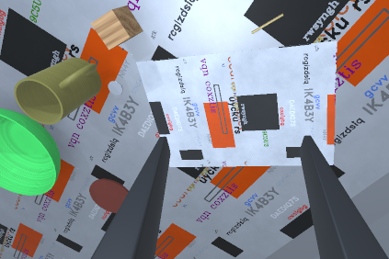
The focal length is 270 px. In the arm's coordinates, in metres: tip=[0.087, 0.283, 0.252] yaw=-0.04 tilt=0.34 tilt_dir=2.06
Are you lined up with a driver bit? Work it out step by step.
Driver bit: pixel (267, 23)
Spot straight below the gripper: (264, 31)
Offset right in the picture ≈ 0.004 m
Offset up in the picture ≈ 0.011 m
Picture right, in the arm's axes = (cos(yaw), sin(yaw)) = (cos(-0.04), sin(-0.04)) = (0.999, -0.040)
Picture up, in the arm's axes = (-sin(yaw), cos(yaw)) = (0.040, 0.999)
Move = offset right × picture right + offset up × picture up = 0.004 × (0.999, -0.040) + 0.011 × (0.040, 0.999) = (0.004, 0.011) m
New position = tip + move = (0.087, 0.283) + (0.004, 0.011) = (0.091, 0.294) m
Distance to move = √(0.004² + 0.011²) = 0.012 m
Lined up (within 0.02 m)? 0.012 < 0.02, so yes
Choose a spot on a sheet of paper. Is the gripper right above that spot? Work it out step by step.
Sheet of paper: pixel (244, 105)
Spot straight below the gripper: (264, 31)
Offset right in the picture ≈ -0.023 m
Offset up in the picture ≈ -0.116 m
Picture right, in the arm's axes = (cos(yaw), sin(yaw)) = (cos(-0.04), sin(-0.04)) = (0.999, -0.040)
Picture up, in the arm's axes = (-sin(yaw), cos(yaw)) = (0.040, 0.999)
Move = offset right × picture right + offset up × picture up = -0.023 × (0.999, -0.040) + (-0.116) × (0.040, 0.999) = (-0.028, -0.115) m
New position = tip + move = (0.087, 0.283) + (-0.028, -0.115) = (0.059, 0.168) m
Distance to move = √((-0.028)² + (-0.115)²) = 0.118 m
Lined up (within 0.02 m)? 0.118 ≥ 0.02, so no
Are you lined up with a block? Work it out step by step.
Block: pixel (117, 27)
Spot straight below the gripper: (264, 31)
Offset right in the picture ≈ -0.192 m
Offset up in the picture ≈ 0.006 m
Picture right, in the arm's axes = (cos(yaw), sin(yaw)) = (cos(-0.04), sin(-0.04)) = (0.999, -0.040)
Picture up, in the arm's axes = (-sin(yaw), cos(yaw)) = (0.040, 0.999)
Move = offset right × picture right + offset up × picture up = -0.192 × (0.999, -0.040) + 0.006 × (0.040, 0.999) = (-0.192, 0.014) m
New position = tip + move = (0.087, 0.283) + (-0.192, 0.014) = (-0.105, 0.297) m
Distance to move = √((-0.192)² + 0.014²) = 0.193 m
Lined up (within 0.02 m)? 0.193 ≥ 0.02, so no
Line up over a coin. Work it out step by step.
Coin: pixel (115, 87)
Spot straight below the gripper: (264, 31)
Offset right in the picture ≈ -0.240 m
Offset up in the picture ≈ -0.101 m
Picture right, in the arm's axes = (cos(yaw), sin(yaw)) = (cos(-0.04), sin(-0.04)) = (0.999, -0.040)
Picture up, in the arm's axes = (-sin(yaw), cos(yaw)) = (0.040, 0.999)
Move = offset right × picture right + offset up × picture up = -0.240 × (0.999, -0.040) + (-0.101) × (0.040, 0.999) = (-0.244, -0.091) m
New position = tip + move = (0.087, 0.283) + (-0.244, -0.091) = (-0.157, 0.192) m
Distance to move = √((-0.244)² + (-0.091)²) = 0.260 m
Lined up before moving (within 0.02 m)? 0.260 ≥ 0.02, so no
